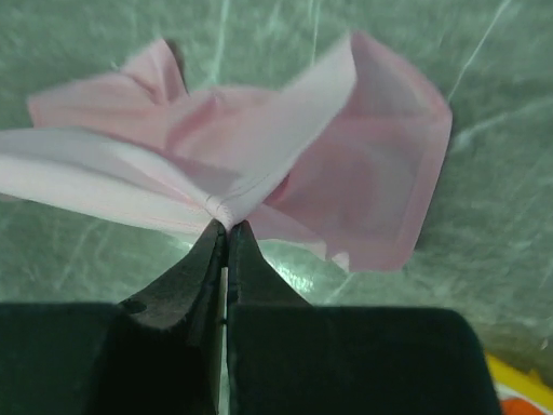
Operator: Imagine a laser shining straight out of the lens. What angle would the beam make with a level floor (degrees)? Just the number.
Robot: 71
